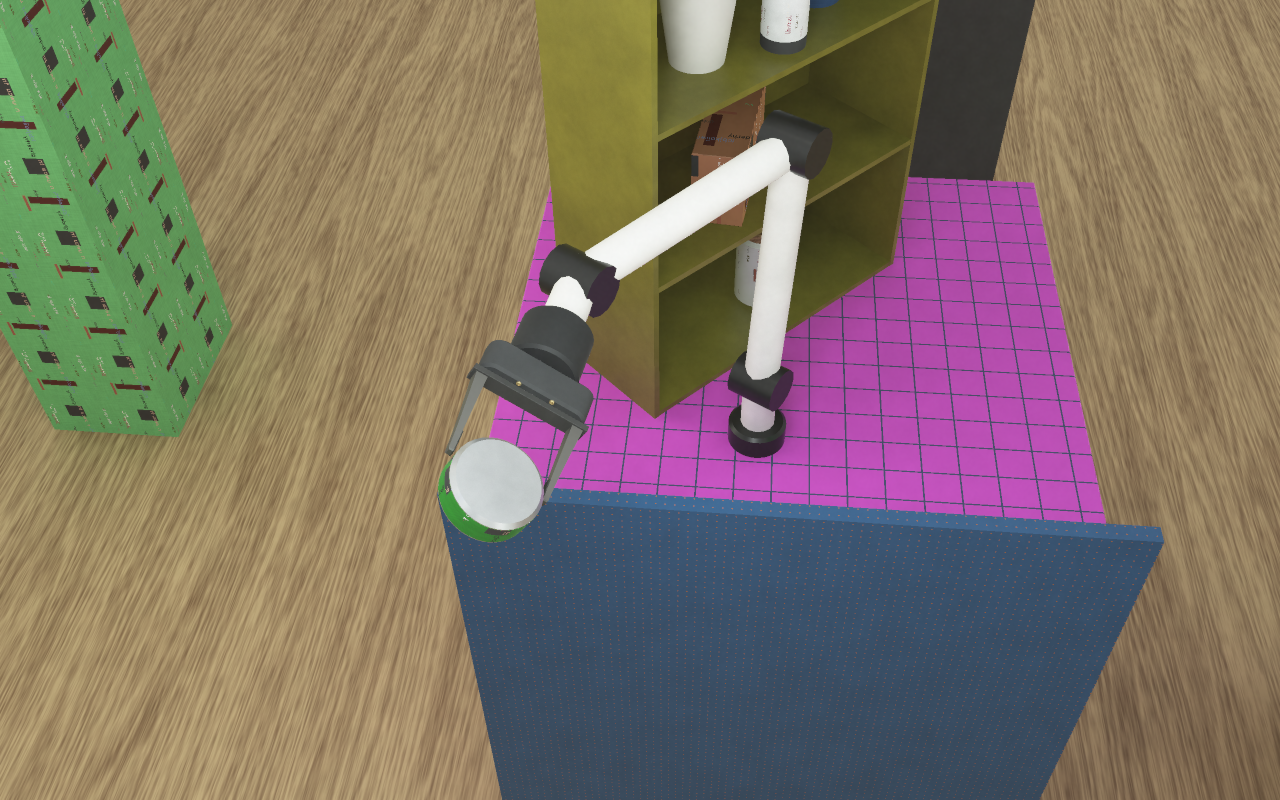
[INFO] depth offset the surface at (922, 163) relative to the surface at (731, 141) (metres): 0.8
[INFO] Euclidean distance the surface at (886, 31) to the surface at (1186, 277) (metres): 1.8
[INFO] the can located at (490, 490) distance from lens (metres): 1.0
[INFO] range to the surface at (687, 224) (metres): 1.2
[INFO] the surface at (949, 8) depth (from camera) (metres): 2.0
[INFO] measured distance the surface at (731, 141) to the can located at (490, 490) (metres): 0.6
[INFO] camera-nearest of the surface at (525, 223) and the surface at (886, 31): surface at (886, 31)
